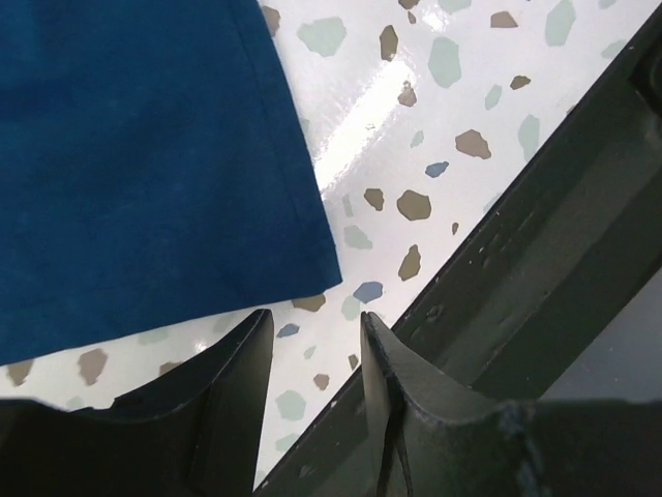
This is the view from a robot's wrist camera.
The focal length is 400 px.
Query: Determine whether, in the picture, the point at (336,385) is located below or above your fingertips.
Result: In the picture, the point at (336,385) is below the fingertips.
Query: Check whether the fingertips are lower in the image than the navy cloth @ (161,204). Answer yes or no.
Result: Yes.
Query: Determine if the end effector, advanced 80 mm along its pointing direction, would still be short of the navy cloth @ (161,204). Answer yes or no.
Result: No.
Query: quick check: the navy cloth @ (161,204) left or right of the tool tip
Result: Left, no doubt.
